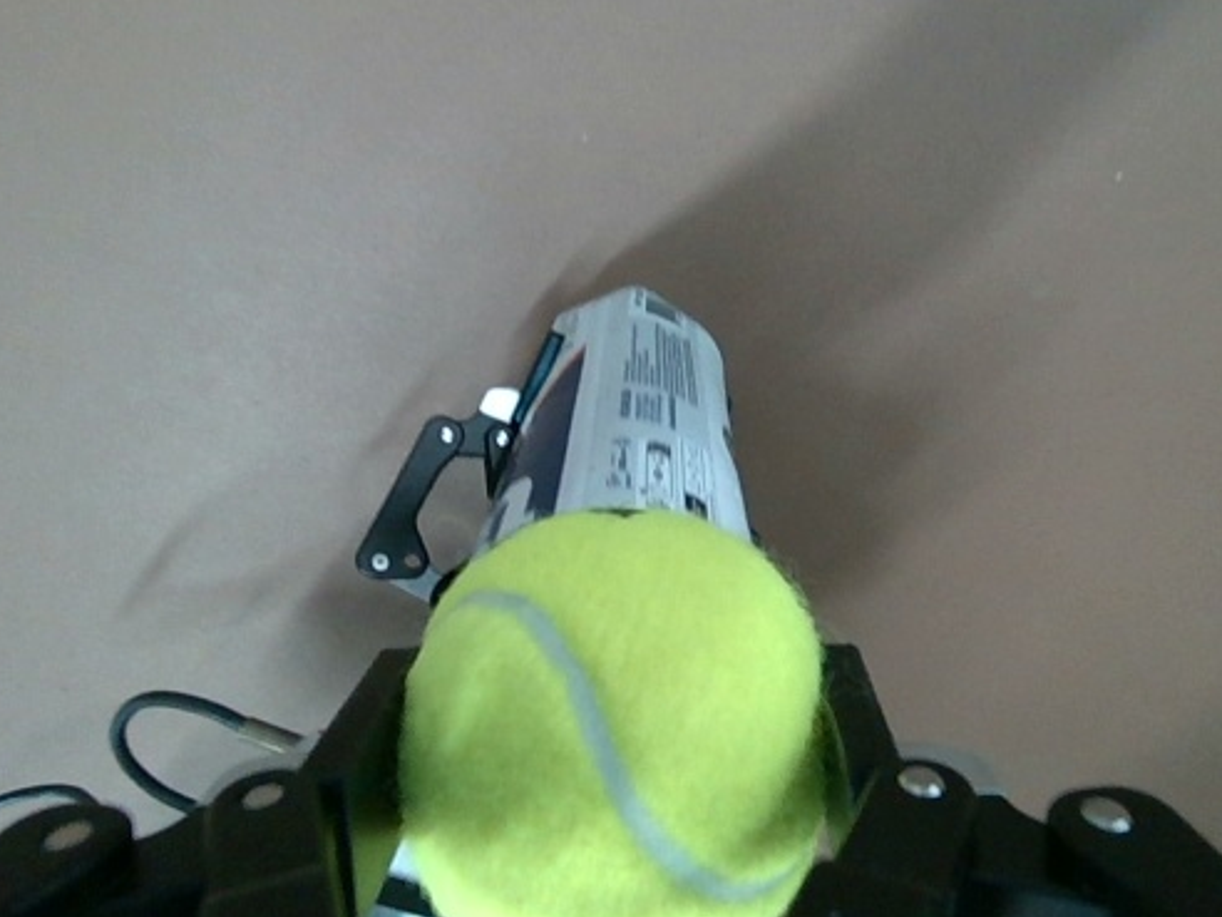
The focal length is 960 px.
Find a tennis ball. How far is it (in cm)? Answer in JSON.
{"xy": [612, 766], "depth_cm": 11.2}
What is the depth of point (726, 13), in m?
0.343
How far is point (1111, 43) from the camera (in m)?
0.341
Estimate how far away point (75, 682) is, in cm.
46.0
